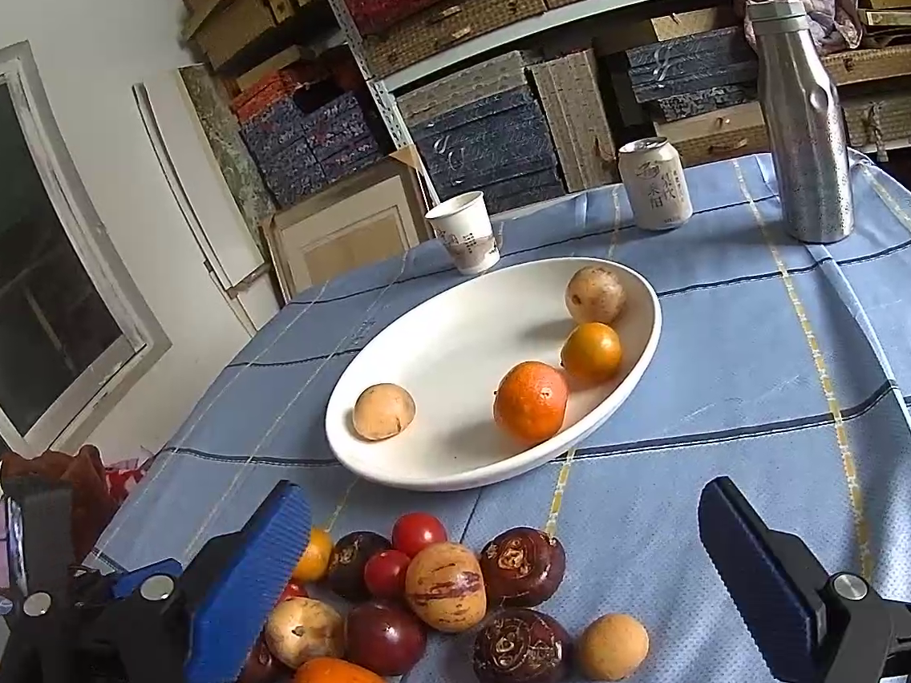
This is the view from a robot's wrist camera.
Give an estimate of the distance between the tall metal bottle at column 805, row 121 and the paper cup at column 466, row 233. [inches] Just the number.
15
Give an estimate of the distance between the small orange fruit at column 590, row 351 and the mandarin at column 530, row 399. [inches] Just the number.
2
Give an estimate of the distance between the white oval plate at column 424, row 353 and the drink can at column 657, row 185. [inches] Just the number.
11
Width of the small orange fruit at column 590, row 351 greater than 0.96 inches?
yes
